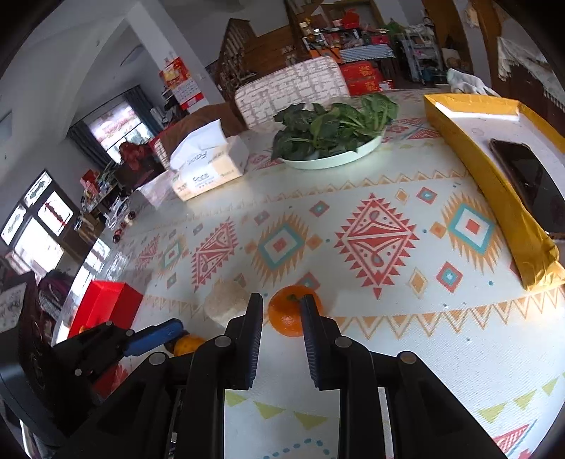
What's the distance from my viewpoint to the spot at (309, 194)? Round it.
0.25 m

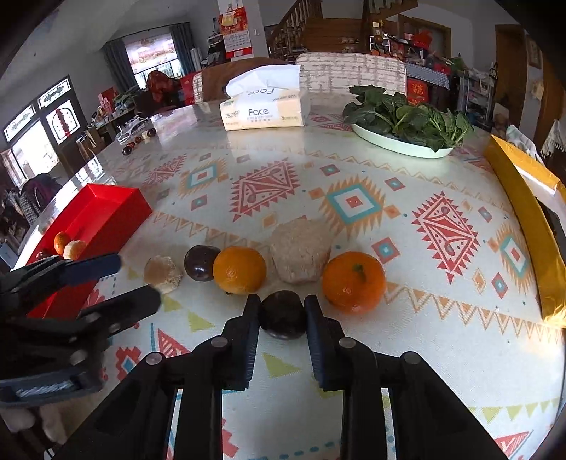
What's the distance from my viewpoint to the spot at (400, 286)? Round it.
0.13 m

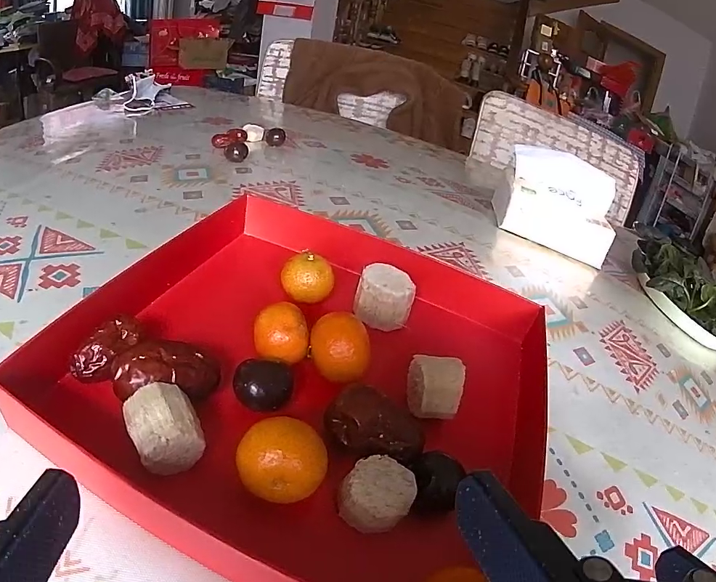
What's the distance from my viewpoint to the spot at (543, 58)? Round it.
2.43 m

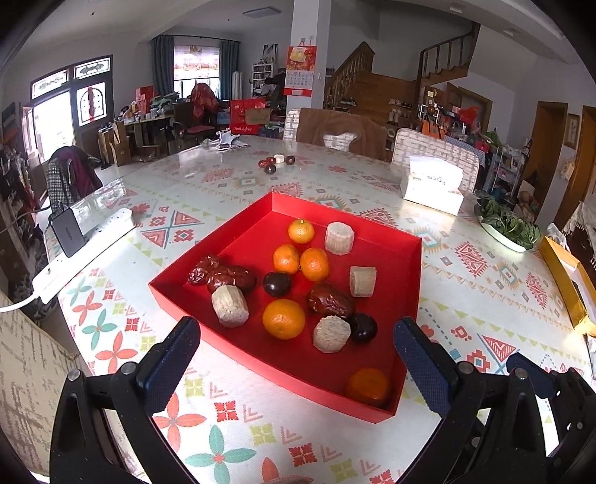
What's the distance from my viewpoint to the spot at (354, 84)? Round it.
3.41 m

